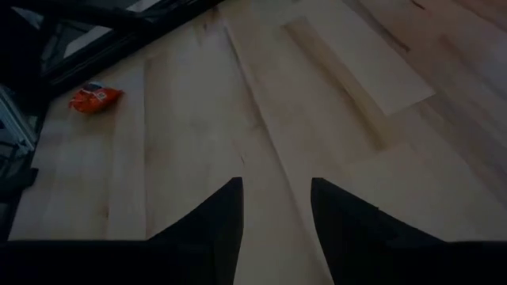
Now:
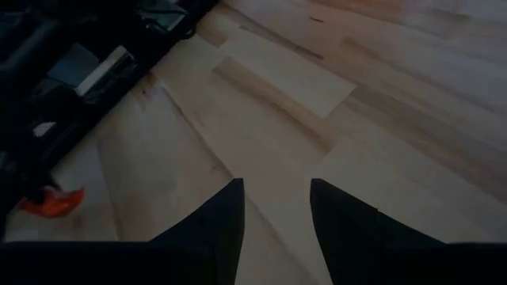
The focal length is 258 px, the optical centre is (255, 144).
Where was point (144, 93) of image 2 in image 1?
[205, 27]
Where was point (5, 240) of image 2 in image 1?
[44, 124]
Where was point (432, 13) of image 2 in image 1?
out of view
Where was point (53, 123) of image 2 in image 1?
[110, 29]
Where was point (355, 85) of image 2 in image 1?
[433, 92]
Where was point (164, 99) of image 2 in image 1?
[223, 40]
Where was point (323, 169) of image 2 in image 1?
[369, 166]
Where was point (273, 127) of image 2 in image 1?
[330, 106]
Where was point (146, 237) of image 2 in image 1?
[170, 168]
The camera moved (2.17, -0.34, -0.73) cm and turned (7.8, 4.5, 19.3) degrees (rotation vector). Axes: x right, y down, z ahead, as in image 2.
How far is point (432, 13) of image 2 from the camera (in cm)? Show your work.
Match in image 1: out of view, so can't triangulate
Estimated depth: about 22.3 cm
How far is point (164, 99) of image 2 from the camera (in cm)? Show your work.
Match in image 1: (223, 40)
Lens distortion: small
Corrected for the turn = (223, 40) rotated by (-7.8, -4.5, -19.3) degrees = (178, 96)
Shift in x = 178 - 164 = 14 px
Pixels from centre = 178 - 255 = -77 px
Depth = (focal length * move right - pixels from centre * move ahead) / shift = (258 * 2.17 - (-77) * (-0.73)) / 14 = (559.86 - 56.21) / 14 = 503.65 / 14 = 36.0 cm
